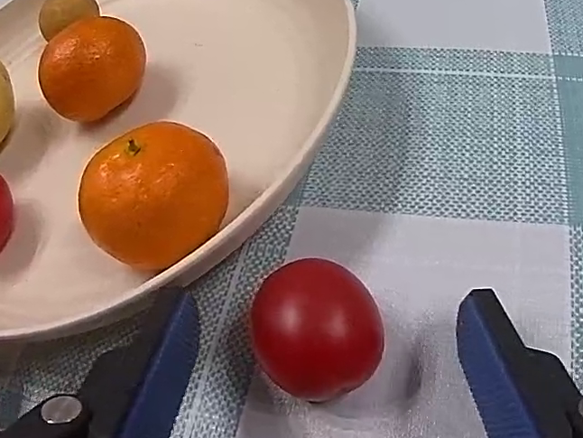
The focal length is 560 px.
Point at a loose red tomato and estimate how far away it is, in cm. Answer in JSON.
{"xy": [316, 328], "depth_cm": 10.8}
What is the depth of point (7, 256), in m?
0.161
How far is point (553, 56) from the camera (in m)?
0.183
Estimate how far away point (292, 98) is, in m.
0.181
